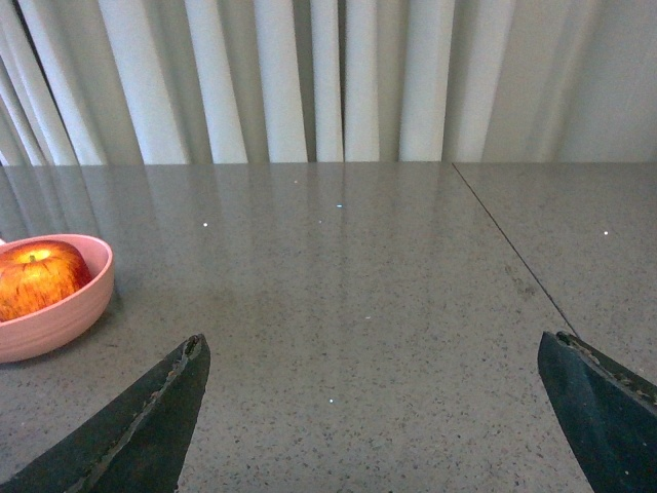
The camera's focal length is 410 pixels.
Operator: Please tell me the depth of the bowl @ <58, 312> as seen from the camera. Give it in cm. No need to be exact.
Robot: 29 cm
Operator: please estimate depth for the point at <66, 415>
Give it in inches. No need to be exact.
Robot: 11 in
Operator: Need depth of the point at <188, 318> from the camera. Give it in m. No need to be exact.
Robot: 0.36 m
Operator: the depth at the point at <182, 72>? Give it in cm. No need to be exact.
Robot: 68 cm
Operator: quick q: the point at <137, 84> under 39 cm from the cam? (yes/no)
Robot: no
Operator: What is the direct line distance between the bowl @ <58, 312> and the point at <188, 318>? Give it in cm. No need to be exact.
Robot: 10 cm
